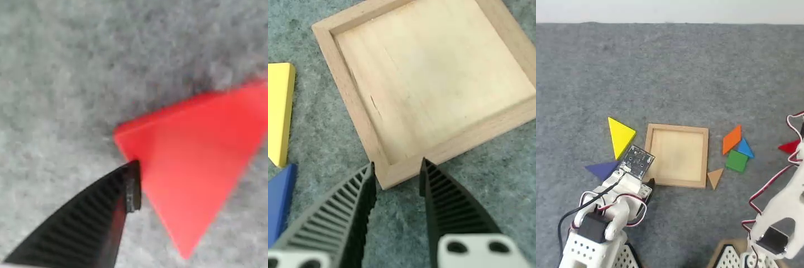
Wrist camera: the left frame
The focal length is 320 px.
**Depth reading at the red triangle seen at (215, 156)?**
Roughly 11.6 cm.

**Is distance camera to the surface at (252, 110) smaller than 20 cm? (yes/no)**
Yes.

**The surface at (2, 237) is how far from the surface at (112, 160)?**
Roughly 6.9 cm.

**What's the camera's distance to the surface at (112, 160)?**
Roughly 13.1 cm.

**What distance separates the surface at (165, 75) from the camera?**
Roughly 11.2 cm.

**How much deeper does the surface at (2, 237) sit in the image than the surface at (174, 190)?**
Roughly 3.4 cm.

